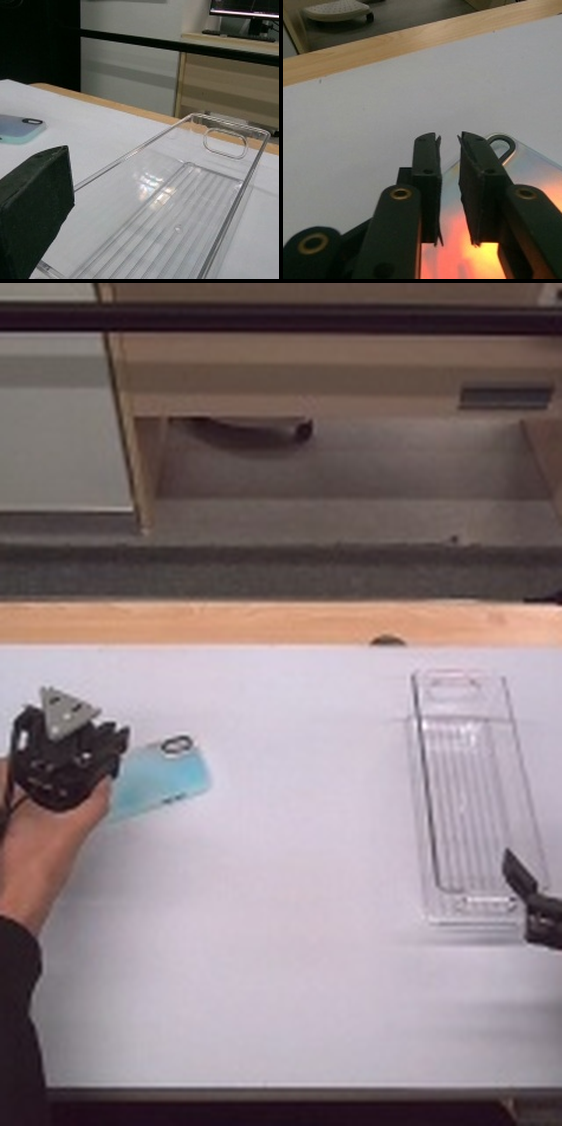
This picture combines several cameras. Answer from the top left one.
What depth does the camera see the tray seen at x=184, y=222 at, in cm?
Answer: approx. 24.6 centimeters
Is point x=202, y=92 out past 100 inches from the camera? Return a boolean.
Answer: false
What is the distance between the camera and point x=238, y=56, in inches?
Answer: approx. 39.8 inches
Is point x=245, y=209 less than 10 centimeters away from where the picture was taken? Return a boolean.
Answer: false
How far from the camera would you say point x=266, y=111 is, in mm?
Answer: approx. 1308 millimeters
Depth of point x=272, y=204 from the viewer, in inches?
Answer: approx. 10.8 inches
